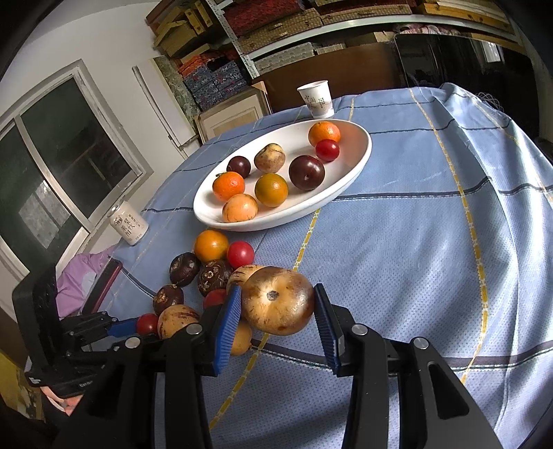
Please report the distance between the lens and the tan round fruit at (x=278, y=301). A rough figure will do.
12 cm
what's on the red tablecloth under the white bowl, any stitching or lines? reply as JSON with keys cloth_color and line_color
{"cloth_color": "blue, not red", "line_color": "yellow, plus some dark lines"}
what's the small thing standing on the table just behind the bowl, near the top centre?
It's a small white cup with some dark printing on it.
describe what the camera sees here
A black gripper with blue-tinted fingers is at a table with a blue cloth, where a pile of round brown, red and orange fruit-like items sits in front of a white oval bowl holding more of them, with loaded shelves behind and a window on the left.
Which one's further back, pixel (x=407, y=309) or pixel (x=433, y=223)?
Pixel (x=433, y=223)
